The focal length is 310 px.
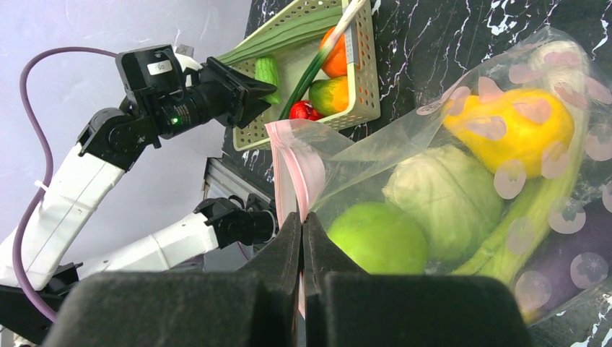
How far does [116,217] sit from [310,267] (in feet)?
2.67

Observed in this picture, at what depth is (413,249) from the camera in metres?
0.22

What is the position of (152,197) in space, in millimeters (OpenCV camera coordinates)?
(-392, 53, 793)

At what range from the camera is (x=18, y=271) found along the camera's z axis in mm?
366

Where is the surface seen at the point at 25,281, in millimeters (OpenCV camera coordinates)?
(-336, 125, 370)

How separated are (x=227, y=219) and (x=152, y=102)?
0.22 meters

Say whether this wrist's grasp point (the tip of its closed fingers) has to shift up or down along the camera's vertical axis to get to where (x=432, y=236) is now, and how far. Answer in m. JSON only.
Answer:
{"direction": "down", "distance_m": 0.024}

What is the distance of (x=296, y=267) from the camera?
0.09 m

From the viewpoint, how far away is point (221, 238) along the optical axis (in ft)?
1.75

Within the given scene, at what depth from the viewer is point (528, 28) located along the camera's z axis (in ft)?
1.09

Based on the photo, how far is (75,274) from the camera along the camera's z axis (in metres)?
0.44

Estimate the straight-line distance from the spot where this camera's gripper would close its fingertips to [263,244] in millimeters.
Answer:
518

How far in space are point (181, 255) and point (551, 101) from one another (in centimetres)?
50.4

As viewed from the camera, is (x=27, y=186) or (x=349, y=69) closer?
(x=349, y=69)

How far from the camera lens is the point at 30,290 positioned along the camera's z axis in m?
0.37

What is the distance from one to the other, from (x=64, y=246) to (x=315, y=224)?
0.42m

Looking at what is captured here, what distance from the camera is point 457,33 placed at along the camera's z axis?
1.265 ft

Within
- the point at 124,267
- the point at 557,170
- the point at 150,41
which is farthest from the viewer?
the point at 150,41

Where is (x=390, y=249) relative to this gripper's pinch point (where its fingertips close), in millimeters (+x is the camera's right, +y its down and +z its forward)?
(59, 30, 65)

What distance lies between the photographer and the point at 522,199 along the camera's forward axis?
23.4 centimetres

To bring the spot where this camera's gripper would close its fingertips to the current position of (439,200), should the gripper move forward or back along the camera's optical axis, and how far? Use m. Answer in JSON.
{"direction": "forward", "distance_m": 0.085}

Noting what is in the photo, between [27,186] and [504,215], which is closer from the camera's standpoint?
[504,215]

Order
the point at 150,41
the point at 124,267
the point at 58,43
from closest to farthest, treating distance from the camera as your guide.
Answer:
the point at 124,267
the point at 58,43
the point at 150,41

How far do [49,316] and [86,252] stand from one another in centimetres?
41.3

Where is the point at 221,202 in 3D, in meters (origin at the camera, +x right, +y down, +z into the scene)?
(-0.155, 0.047, 0.569)

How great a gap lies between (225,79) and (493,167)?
395mm
